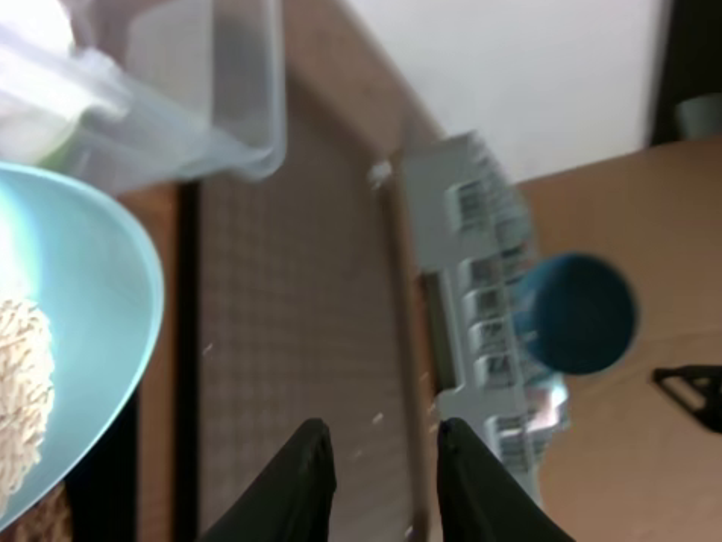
**Question:** How far must the jaws travel forward to reach the level of the light-blue cup near (6, 225) (centimetres)? Use a full sentence.
**Answer:** Moving straight along its axis, the tool tip reaches the level of the light-blue cup near (6, 225) after 8.9 cm.

**Question:** Side of the light-blue cup near (6, 225) with respect to the end effector: left or right? Use a full sentence.
**Answer:** With respect to the fingers, the light-blue cup near (6, 225) is located on the left.

**Question:** how far up or down should you move the gripper, in its own frame, to line up on the light-blue cup near (6, 225) (centimetres)? Use a full sentence.
**Answer:** Looking through the wrist camera, the vertical separation between the gripper's forward line and the light-blue cup near (6, 225) is 1.1 cm up.

